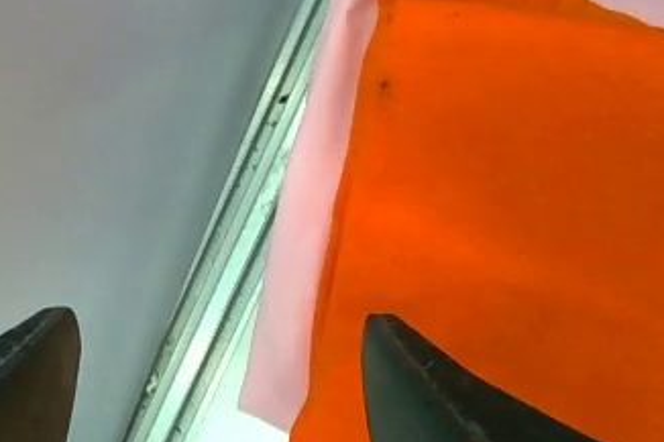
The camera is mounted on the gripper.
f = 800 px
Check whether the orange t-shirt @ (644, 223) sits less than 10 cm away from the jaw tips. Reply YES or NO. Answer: NO
